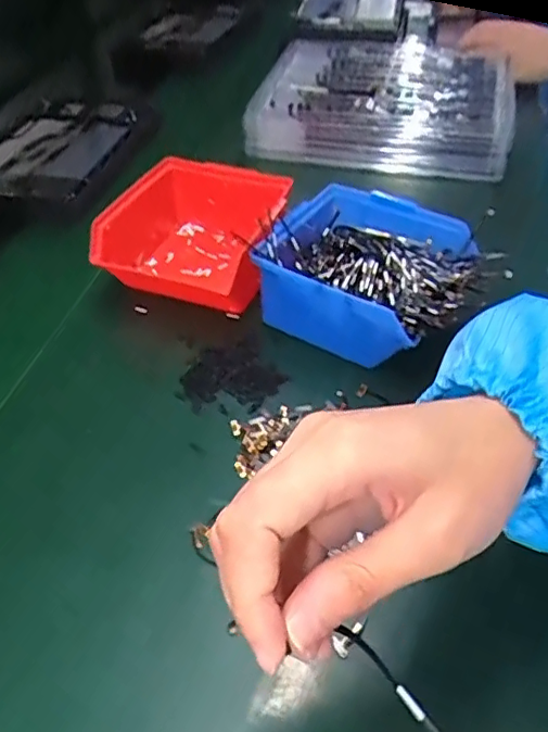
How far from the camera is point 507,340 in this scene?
23.7cm

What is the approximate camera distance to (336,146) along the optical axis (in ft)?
2.204

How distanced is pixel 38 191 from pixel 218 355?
0.969 ft

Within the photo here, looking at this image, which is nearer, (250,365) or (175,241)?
(250,365)

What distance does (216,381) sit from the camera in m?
0.439

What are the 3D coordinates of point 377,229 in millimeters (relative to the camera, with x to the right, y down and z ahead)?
(82, -108, 496)

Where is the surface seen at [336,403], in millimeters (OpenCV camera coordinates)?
(43, 26, 425)

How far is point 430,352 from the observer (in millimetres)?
400

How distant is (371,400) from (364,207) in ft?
0.558

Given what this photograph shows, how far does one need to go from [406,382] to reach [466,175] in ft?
1.128

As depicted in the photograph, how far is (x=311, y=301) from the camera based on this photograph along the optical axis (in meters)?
0.435

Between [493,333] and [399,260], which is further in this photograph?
[399,260]

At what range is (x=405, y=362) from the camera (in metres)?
0.411

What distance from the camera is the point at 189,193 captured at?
564mm

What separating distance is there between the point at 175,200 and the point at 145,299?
11.8cm

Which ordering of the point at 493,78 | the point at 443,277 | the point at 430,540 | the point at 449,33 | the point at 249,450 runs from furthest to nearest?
1. the point at 449,33
2. the point at 493,78
3. the point at 443,277
4. the point at 249,450
5. the point at 430,540

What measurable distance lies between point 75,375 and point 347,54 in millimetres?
581

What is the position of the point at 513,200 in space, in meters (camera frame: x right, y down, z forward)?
(0.253, -0.174, 0.659)

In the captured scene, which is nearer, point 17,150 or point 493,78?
point 17,150

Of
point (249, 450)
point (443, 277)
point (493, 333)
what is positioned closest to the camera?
point (493, 333)

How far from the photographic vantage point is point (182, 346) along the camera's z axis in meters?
0.479

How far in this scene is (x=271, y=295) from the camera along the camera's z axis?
1.501 feet

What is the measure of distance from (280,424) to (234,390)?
4.7cm
